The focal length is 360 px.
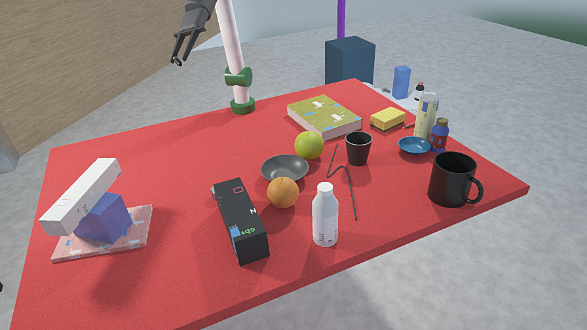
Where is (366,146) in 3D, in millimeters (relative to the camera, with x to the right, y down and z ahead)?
(191, -49, 941)

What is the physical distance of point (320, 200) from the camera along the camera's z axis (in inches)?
27.59

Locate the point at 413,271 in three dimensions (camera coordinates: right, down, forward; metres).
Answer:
(0.607, 0.538, 1.821)

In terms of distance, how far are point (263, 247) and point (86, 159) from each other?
696 millimetres

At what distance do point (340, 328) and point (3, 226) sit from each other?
2.160 metres

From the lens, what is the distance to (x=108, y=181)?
0.800 m

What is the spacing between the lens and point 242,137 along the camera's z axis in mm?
1144

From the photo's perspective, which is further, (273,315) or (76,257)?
(273,315)

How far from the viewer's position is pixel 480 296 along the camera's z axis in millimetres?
1685

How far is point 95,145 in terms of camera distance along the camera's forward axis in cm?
115.6

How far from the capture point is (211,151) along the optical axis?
42.80 inches

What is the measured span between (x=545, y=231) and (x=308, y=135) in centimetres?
174.1

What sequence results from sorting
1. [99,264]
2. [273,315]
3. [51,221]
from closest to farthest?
[51,221] < [99,264] < [273,315]

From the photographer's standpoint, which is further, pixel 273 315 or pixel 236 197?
pixel 273 315

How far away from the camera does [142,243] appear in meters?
0.781

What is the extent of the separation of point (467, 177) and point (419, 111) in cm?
29.9

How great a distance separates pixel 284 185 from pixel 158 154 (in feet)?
1.562

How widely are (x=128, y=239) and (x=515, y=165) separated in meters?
2.555

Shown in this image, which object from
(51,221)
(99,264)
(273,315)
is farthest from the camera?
(273,315)

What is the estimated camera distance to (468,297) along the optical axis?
5.531 feet

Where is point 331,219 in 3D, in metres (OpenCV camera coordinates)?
(0.075, 0.108, 0.715)

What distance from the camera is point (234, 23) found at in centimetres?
110.5
